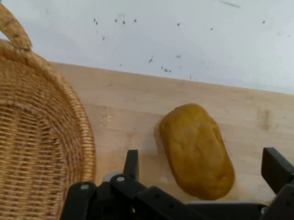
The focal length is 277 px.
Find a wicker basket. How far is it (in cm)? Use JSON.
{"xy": [42, 138], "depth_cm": 30.5}
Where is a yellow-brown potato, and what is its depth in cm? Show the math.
Position in the image: (197, 152)
Edges: (169, 163), (223, 143)
Span in the image = √((223 − 169)² + (163 − 143)²) = 58 px
Real span ≈ 5.3 cm
Depth = focal length × real span ÷ span in the image = 277 × 5.3 ÷ 58 = 25.3 cm
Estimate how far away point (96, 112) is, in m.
0.313
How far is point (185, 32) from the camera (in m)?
0.359
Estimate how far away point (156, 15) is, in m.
0.368
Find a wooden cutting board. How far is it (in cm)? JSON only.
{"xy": [124, 105], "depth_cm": 31.4}
